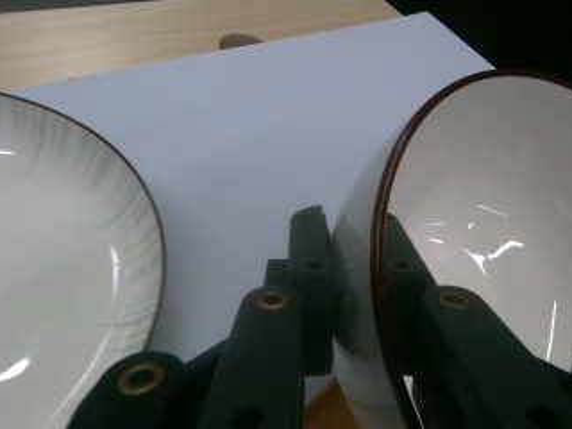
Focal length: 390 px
[request] How far off is the spot at pixel (563, 197) from whoever took this picture? Answer in centimeters. No need to be exact. Spell it out.
[reply] Thirteen centimetres.
[request] How far off is the spot at pixel (226, 117) from whoever took this picture? Answer in centimeters. No need to be exact. Spell it out.
[reply] Twenty-six centimetres.
[request] How far off is the spot at pixel (122, 295) from whoever took this picture? Answer in centimeters. No need to be exact. Spell it out.
[reply] Sixteen centimetres.
[request] How far off is the spot at pixel (61, 315) from whoever took this picture? Answer in centimeters. No need to be exact. Spell it out.
[reply] Sixteen centimetres.
[request] How far off is the spot at pixel (462, 267) from whoever took this picture? Answer in centimeters. No need to be exact. Spell it out.
[reply] Fifteen centimetres.
